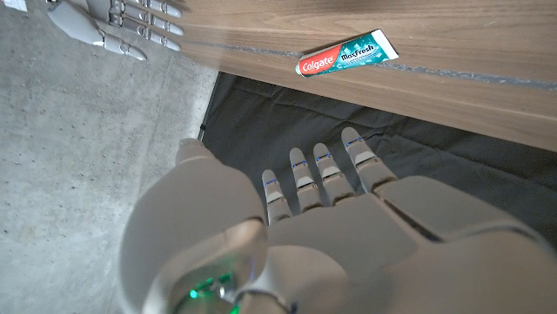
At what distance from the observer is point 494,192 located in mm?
424

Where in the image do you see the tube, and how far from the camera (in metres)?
[349, 53], 0.285 metres

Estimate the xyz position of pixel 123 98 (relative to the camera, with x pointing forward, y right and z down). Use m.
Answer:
(0.741, -0.578, -0.222)

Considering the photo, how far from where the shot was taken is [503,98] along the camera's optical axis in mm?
279

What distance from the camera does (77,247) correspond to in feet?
2.633

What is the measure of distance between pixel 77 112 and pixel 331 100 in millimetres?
865

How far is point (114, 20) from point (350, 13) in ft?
1.320

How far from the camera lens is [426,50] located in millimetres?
242

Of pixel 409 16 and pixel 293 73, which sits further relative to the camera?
pixel 293 73

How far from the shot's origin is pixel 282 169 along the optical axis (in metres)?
0.718

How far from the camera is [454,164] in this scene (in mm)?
462

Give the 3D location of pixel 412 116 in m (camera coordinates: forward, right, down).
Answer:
(0.509, 0.362, -0.110)

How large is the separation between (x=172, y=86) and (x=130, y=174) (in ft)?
1.304

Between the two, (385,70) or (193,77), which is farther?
(193,77)

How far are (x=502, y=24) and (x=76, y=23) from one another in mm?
543

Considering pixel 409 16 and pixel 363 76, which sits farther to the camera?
pixel 363 76

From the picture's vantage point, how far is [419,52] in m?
0.252

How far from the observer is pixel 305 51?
14.65 inches
